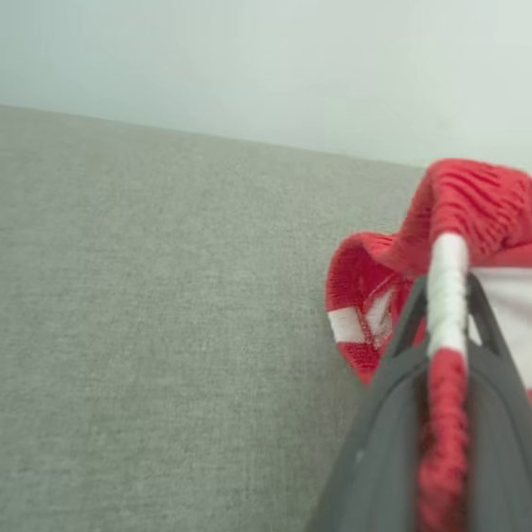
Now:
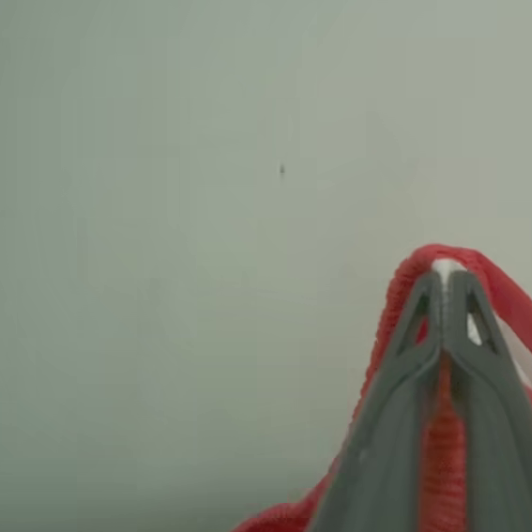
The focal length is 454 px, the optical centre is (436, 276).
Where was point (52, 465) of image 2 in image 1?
[136, 69]
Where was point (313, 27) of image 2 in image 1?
out of view
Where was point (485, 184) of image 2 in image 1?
out of view
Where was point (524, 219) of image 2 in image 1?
out of view
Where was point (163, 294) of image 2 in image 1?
out of view
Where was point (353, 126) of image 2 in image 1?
out of view
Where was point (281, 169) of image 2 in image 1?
out of view
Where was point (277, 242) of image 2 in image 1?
out of view
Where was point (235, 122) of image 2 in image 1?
out of view
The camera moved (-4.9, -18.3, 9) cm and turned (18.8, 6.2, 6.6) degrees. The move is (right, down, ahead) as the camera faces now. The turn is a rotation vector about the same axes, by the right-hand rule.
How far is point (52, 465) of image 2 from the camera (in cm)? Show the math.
Same point in image 1: (136, 69)
Lens distortion: too large to triangulate
Depth by eye ≈ 36.8 cm
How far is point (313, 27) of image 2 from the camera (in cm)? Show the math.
Same point in image 1: out of view, so can't triangulate
Depth by eye ≈ 35.1 cm
